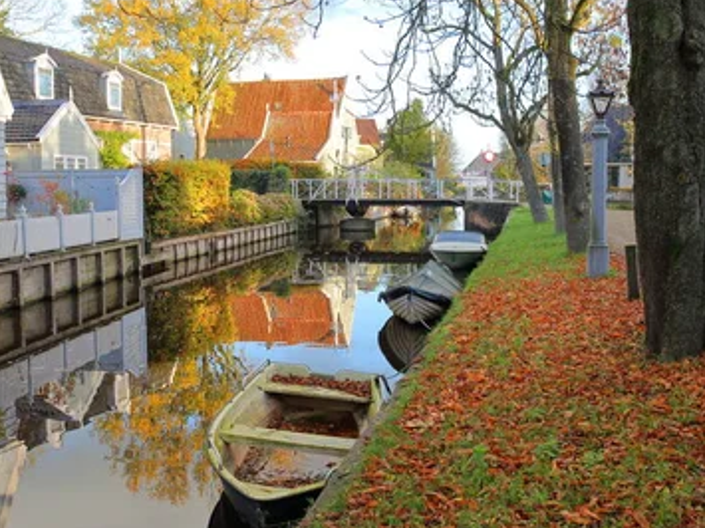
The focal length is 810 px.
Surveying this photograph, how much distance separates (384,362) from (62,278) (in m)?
10.6

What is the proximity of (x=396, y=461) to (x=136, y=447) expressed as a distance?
198 inches

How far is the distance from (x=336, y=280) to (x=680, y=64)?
2093 centimetres

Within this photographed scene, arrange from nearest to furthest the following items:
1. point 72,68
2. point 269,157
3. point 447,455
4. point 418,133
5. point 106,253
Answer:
point 447,455 → point 418,133 → point 106,253 → point 72,68 → point 269,157

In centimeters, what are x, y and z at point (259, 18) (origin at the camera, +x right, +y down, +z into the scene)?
(-503, -1321, 4351)

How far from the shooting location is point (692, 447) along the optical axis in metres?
5.61

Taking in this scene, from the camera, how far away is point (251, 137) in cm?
5796

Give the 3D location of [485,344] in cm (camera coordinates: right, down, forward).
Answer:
(167, 101, 1027)

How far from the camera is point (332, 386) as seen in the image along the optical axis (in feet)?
32.5

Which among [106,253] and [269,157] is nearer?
[106,253]

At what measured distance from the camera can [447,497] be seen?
5576 millimetres

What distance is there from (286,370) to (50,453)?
3157 mm

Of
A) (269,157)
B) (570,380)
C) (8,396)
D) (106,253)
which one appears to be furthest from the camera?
(269,157)

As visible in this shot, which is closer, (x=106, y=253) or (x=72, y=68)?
(x=106, y=253)

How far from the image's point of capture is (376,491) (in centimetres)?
593

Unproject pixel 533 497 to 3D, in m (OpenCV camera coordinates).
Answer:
(1.16, 1.50, 5.28)

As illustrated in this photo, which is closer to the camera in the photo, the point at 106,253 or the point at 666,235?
the point at 666,235

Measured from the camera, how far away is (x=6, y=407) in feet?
39.8

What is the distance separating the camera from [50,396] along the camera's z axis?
12916 mm

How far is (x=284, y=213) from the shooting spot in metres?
41.6

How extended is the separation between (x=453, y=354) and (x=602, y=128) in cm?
607

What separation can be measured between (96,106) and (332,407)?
3131 centimetres

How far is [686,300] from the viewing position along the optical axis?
7327 millimetres
